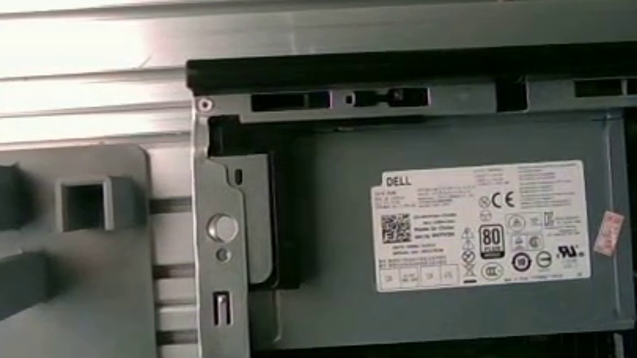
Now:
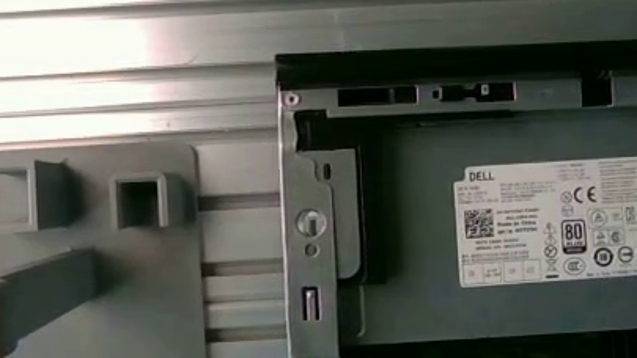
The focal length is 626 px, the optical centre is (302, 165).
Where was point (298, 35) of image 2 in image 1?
[249, 38]
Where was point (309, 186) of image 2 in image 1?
[220, 191]
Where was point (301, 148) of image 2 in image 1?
[212, 153]
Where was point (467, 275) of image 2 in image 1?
[384, 280]
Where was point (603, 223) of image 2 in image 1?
[521, 228]
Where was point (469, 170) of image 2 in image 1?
[386, 175]
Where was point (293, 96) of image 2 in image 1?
[206, 102]
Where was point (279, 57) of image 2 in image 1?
[190, 63]
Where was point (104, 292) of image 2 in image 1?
[57, 294]
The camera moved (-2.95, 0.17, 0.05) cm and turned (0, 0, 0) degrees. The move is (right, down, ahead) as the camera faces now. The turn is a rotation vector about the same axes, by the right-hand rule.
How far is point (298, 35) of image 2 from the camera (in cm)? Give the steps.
Match in image 1: (249, 38)
Lens distortion: small
With the camera's turn undone = (249, 38) rotated by (0, 0, 0) degrees = (249, 38)
Parallax in x = 249 − 298 = -49 px
Pixels from centre = 249 − 302 = -53 px
Depth = (focal length × move right − pixels from centre × move ahead) ÷ parallax = (626 × (-2.95) − (-53) × 0.05) ÷ (-49) = (-1846.7 − (-2.65)) ÷ (-49) = -1844.05 ÷ (-49) = 37.6 cm
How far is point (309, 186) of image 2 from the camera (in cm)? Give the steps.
Match in image 1: (220, 191)
Lens distortion: small
With the camera's turn undone = (220, 191) rotated by (0, 0, 0) degrees = (220, 191)
Parallax in x = 220 − 309 = -89 px
Pixels from centre = 220 − 302 = -82 px
Depth = (focal length × move right − pixels from centre × move ahead) ÷ parallax = (626 × (-2.95) − (-82) × 0.05) ÷ (-89) = (-1846.7 − (-4.1)) ÷ (-89) = -1842.6 ÷ (-89) = 20.7 cm
